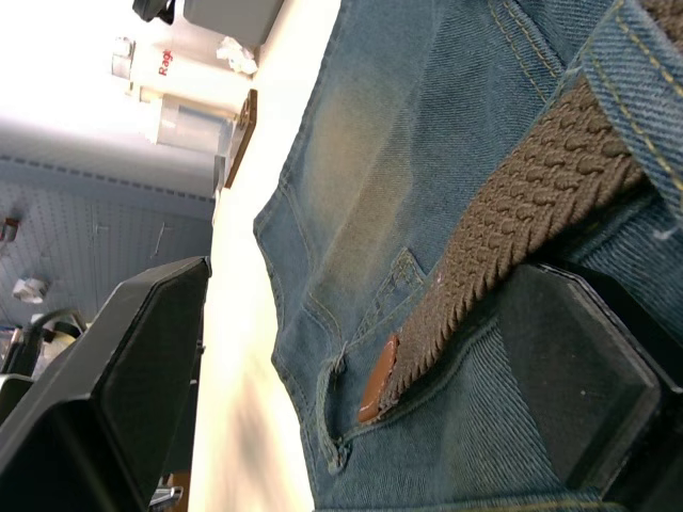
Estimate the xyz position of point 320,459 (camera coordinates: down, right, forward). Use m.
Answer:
(0.097, -0.010, 0.195)

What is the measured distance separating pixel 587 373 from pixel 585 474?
0.02 m

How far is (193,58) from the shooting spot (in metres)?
0.73

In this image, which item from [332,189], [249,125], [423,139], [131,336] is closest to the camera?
[131,336]

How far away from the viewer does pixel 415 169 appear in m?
0.18

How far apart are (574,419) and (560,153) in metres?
0.05

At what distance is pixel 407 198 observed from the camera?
0.619ft

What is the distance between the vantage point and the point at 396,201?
0.20 metres

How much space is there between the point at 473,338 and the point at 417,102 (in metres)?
0.11

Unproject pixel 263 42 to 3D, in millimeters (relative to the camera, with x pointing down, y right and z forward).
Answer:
(-370, -137, 730)

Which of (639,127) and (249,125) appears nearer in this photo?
(639,127)

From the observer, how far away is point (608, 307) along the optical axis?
66mm

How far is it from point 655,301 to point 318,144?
0.971ft

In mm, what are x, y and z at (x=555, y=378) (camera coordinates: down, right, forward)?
(22, 38, 73)

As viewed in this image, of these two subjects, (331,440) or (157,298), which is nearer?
(157,298)

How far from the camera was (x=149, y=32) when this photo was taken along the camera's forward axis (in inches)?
31.20

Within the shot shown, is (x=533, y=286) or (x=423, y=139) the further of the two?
(x=423, y=139)

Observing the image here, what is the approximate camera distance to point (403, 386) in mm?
134

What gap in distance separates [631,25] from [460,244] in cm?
5.6

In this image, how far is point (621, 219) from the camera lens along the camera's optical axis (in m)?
0.08

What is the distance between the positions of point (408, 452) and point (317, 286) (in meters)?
0.15

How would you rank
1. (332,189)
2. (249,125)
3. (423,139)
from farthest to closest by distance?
(249,125) → (332,189) → (423,139)

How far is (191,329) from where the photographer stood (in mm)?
90
